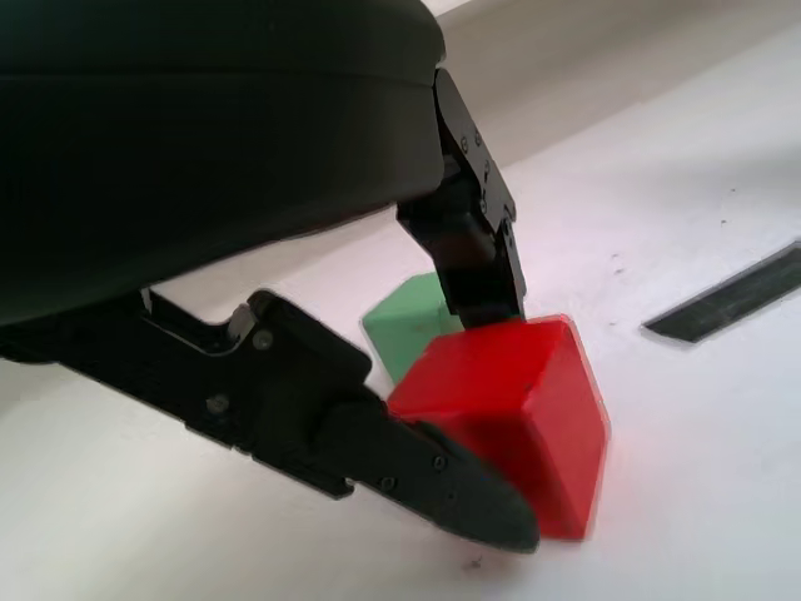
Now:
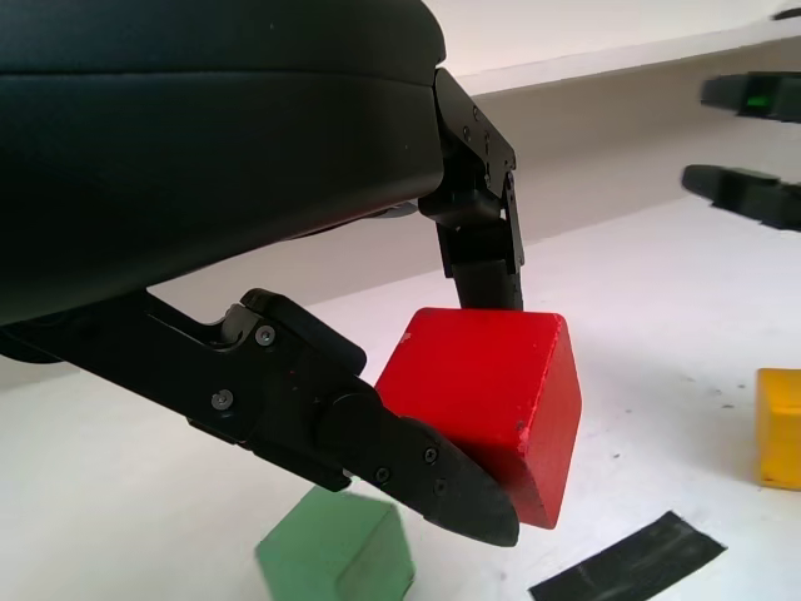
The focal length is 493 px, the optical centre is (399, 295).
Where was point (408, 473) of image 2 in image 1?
on the gripper
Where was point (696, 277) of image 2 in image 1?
out of view
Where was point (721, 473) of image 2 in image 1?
out of view
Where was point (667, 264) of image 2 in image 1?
out of view
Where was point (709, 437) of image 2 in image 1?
out of view
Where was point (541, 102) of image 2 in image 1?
out of view
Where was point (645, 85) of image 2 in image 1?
out of view
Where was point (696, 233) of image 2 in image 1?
out of view
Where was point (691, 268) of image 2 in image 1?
out of view
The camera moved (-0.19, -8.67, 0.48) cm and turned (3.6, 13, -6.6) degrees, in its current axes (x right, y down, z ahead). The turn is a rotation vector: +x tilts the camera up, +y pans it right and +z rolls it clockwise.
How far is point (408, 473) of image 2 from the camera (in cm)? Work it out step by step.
Same point in image 1: it moves with the camera, so can't triangulate
Depth ≈ 9.6 cm
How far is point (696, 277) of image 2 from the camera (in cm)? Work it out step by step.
Same point in image 1: out of view, so can't triangulate
Depth ≈ 40.9 cm
